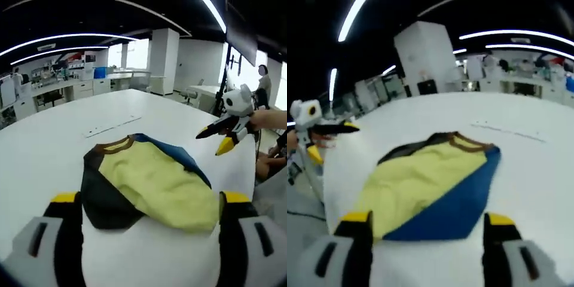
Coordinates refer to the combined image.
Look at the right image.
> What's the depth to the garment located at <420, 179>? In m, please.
~0.248 meters.
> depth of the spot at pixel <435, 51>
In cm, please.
~225.8 centimeters.
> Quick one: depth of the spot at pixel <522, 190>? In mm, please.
~177 millimeters.
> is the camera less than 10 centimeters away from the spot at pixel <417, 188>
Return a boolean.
False
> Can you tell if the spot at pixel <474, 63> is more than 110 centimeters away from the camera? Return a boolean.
True
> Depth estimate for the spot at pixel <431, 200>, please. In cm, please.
~18.6 centimeters.
